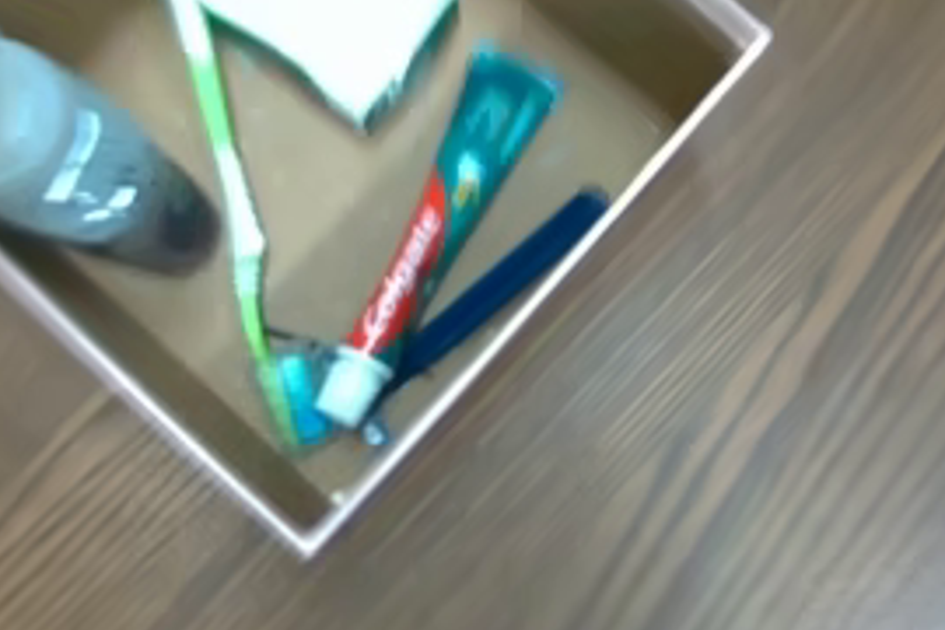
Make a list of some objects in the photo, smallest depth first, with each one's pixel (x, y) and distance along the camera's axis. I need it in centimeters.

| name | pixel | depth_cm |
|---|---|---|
| dark blue pen | [530, 260] | 39.5 |
| red toothpaste tube | [502, 103] | 40.1 |

